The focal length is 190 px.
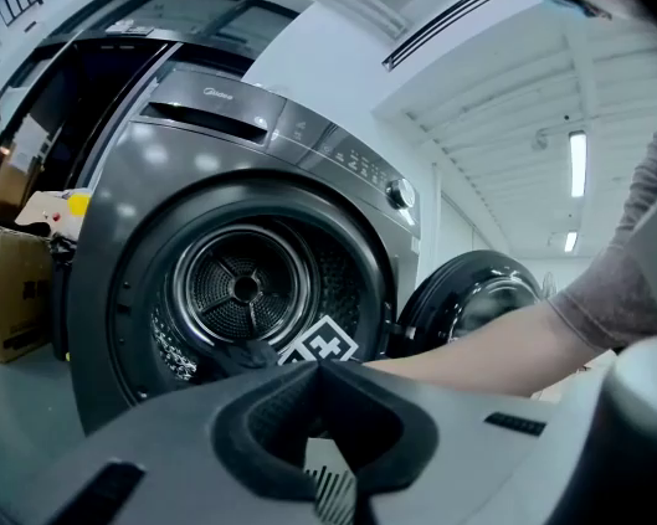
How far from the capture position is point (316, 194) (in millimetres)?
280

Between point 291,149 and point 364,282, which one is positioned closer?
point 291,149

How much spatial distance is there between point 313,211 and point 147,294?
25.5cm

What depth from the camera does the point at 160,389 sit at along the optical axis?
17.0 cm

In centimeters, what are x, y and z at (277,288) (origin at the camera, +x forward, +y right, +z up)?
(72.2, -20.3, -10.4)

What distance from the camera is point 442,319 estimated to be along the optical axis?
0.327 m

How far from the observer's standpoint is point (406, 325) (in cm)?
33.7

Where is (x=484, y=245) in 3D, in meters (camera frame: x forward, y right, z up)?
(3.563, 3.515, 0.413)

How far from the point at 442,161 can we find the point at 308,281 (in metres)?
2.631

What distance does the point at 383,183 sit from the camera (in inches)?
13.85

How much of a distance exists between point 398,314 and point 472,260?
209 mm

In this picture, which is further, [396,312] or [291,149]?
[396,312]

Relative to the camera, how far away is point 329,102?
1363mm

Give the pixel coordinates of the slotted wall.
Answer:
[329,498]

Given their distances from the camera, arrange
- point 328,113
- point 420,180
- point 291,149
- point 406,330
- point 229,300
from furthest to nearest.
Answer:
point 420,180 > point 328,113 > point 229,300 > point 406,330 > point 291,149

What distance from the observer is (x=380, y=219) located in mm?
341

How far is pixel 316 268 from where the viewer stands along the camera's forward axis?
731 millimetres

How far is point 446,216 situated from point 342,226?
2877mm
